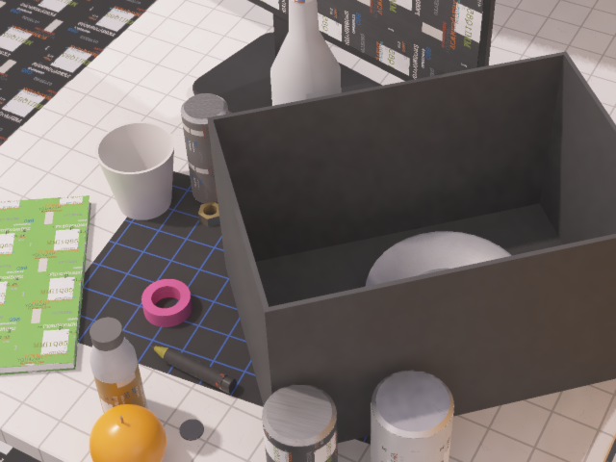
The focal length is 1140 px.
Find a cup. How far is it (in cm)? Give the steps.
Pixel: (136, 156)
Edge pixels: (134, 121), (134, 218)
Span in pixels = 218 - 121 = 97 px
Real span ≈ 11.4 cm
Depth = focal length · real span / span in pixels = 1140 · 11.4 / 97 = 134.0 cm
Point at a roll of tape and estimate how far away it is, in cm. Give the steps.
Pixel: (170, 313)
Edge pixels: (144, 308), (190, 297)
Span in pixels = √((190 - 144)² + (308 - 297)²) = 47 px
Real span ≈ 5.0 cm
Depth = focal length · real span / span in pixels = 1140 · 5.0 / 47 = 121.3 cm
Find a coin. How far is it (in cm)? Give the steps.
Pixel: (192, 429)
Edge pixels: (179, 429), (203, 429)
Span in pixels = 203 - 179 = 24 px
Real span ≈ 2.4 cm
Depth = focal length · real span / span in pixels = 1140 · 2.4 / 24 = 114.0 cm
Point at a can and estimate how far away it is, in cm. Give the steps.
Pixel: (411, 419)
Edge pixels: (372, 416), (452, 416)
Span in pixels = 452 - 372 = 80 px
Real span ≈ 7.2 cm
Depth = focal length · real span / span in pixels = 1140 · 7.2 / 80 = 102.6 cm
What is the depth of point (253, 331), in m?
1.100
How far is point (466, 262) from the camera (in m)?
1.252
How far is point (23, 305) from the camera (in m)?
1.244
